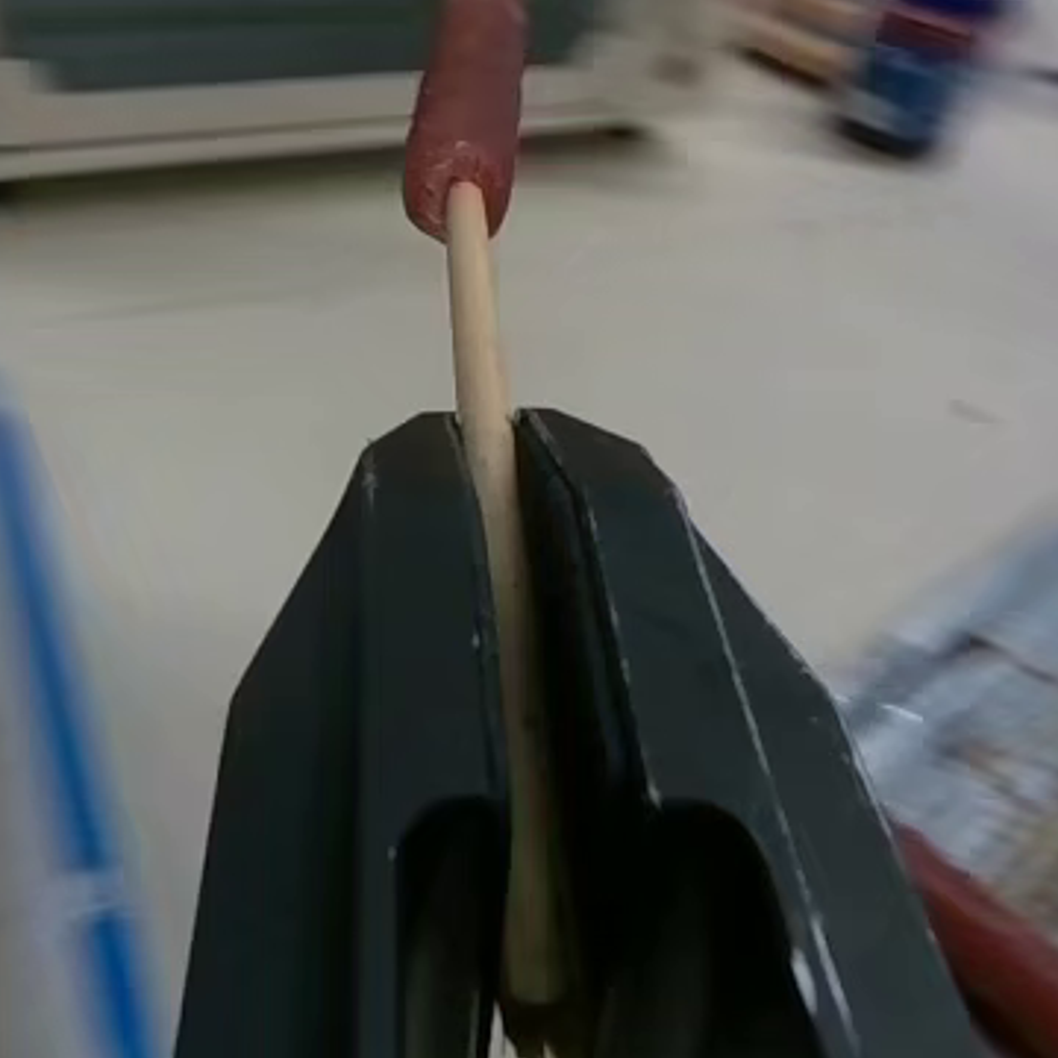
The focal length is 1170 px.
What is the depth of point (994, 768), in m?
0.254
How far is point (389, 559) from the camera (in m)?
0.071
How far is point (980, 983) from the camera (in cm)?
19.9
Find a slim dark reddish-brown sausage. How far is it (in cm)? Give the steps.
Position in the image: (462, 95)
Edges: (419, 91), (522, 99)
Size in pixels = √((522 − 419)² + (99 − 91)²) = 103 px
Real size ≈ 1.3 cm
Depth = focal length × real size / size in pixels = 1170 × 1.3 / 103 = 14.8 cm
